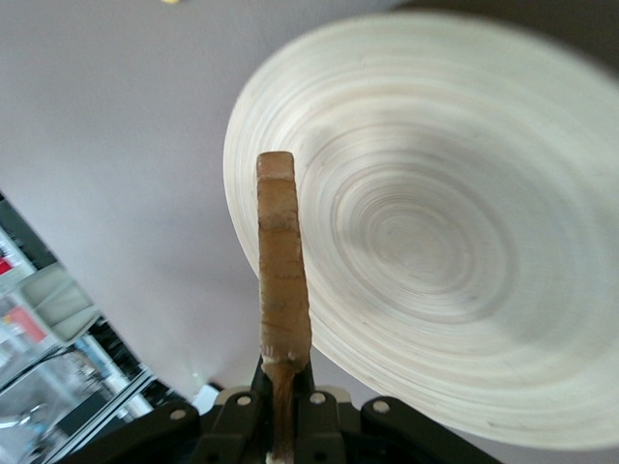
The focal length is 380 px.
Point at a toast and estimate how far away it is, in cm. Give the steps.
Position in the image: (280, 271)
Endpoints: (260, 308), (308, 306)
Span in the image = √((308 − 260)² + (308 − 306)²) = 48 px
Physical span ≈ 1.9 cm
Distance from the camera = focal length × physical span ÷ span in the image = 380 × 1.9 ÷ 48 = 15.0 cm
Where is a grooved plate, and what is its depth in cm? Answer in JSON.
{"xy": [435, 242], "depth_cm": 23.3}
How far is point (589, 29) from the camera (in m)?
0.15
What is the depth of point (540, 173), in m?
0.17
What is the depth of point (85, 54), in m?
0.39
